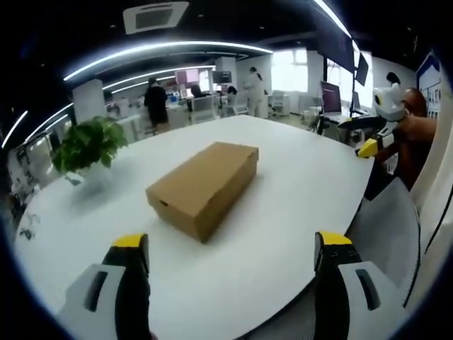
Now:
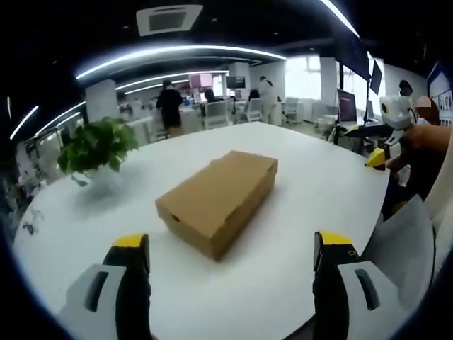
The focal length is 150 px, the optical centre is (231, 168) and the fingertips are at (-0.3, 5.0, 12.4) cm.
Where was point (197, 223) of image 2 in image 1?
[183, 205]
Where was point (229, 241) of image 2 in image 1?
[214, 223]
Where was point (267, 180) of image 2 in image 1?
[249, 166]
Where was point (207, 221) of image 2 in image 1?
[191, 203]
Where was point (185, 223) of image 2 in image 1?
[173, 206]
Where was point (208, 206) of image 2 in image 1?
[193, 191]
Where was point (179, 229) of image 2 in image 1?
[168, 214]
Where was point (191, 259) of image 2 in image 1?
[180, 242]
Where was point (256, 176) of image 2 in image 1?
[237, 163]
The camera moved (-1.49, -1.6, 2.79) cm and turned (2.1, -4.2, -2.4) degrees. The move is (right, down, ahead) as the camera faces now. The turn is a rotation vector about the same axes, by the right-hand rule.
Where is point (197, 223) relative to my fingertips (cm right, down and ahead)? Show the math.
In image 1: (183, 205)
Lens distortion: too large to triangulate
Estimated depth ≈ 22.6 cm
Right of the camera ≈ -5.5 cm
Down from the camera ≈ 8.8 cm
Offset = (right, down, depth) - fingertips = (-5.5, 8.8, 22.6) - (-0.3, 5.0, 12.4) = (-5.2, 3.8, 10.2) cm
If I closed now, would that point be between the fingertips? no
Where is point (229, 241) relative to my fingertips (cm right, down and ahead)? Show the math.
In image 1: (214, 223)
Lens distortion: too large to triangulate
Estimated depth ≈ 26.8 cm
Right of the camera ≈ -0.4 cm
Down from the camera ≈ 14.1 cm
Offset = (right, down, depth) - fingertips = (-0.4, 14.1, 26.8) - (-0.3, 5.0, 12.4) = (-0.1, 9.1, 14.4) cm
If I closed now, would that point be between the fingertips? no
